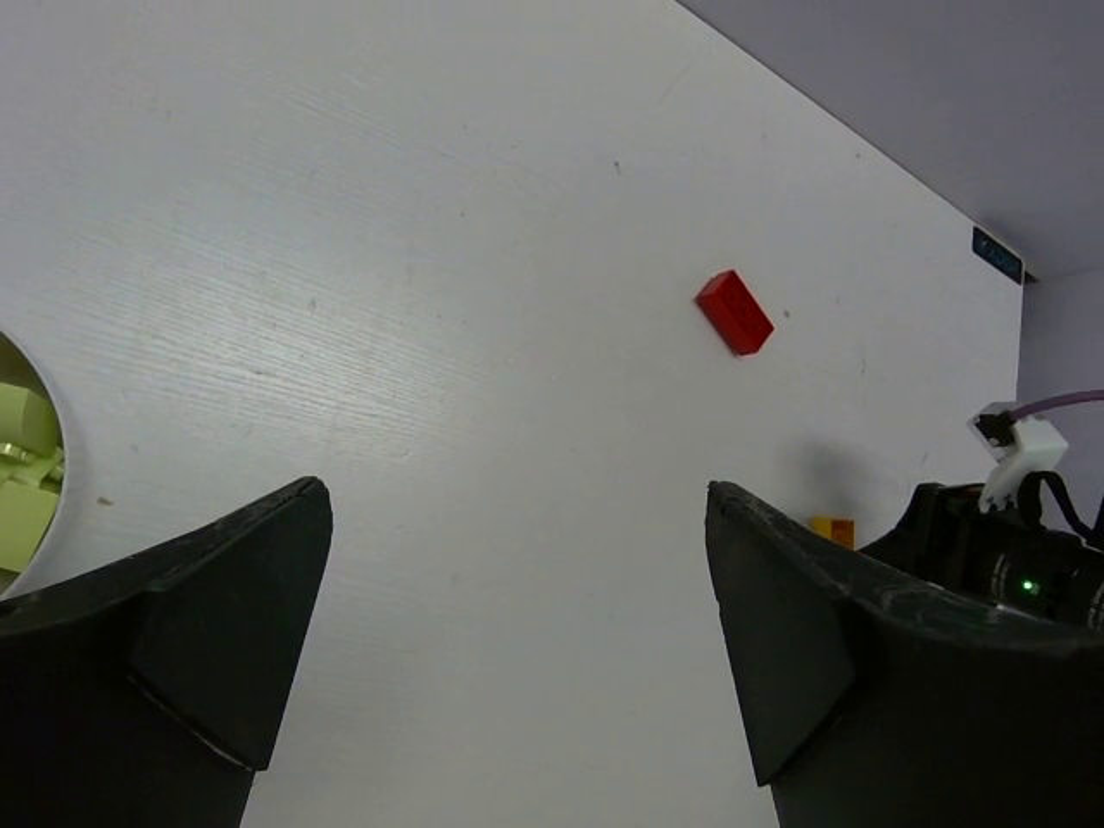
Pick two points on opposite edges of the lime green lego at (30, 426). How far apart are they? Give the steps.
Physical size ≈ 2.4 cm
Edge pixels: (30, 390), (30, 451)
Size in the image = 451 − 390 = 61 px
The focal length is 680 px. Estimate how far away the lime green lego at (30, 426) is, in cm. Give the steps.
Depth = focal length × physical size / size in the image = 680 × 2.4 / 61 = 26.8 cm
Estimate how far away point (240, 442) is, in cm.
37.8
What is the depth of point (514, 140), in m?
0.48
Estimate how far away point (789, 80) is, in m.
0.61
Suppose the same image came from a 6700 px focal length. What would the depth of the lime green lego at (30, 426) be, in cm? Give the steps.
Depth = focal length × physical size / size in the image = 6700 × 2.4 / 61 = 263.6 cm
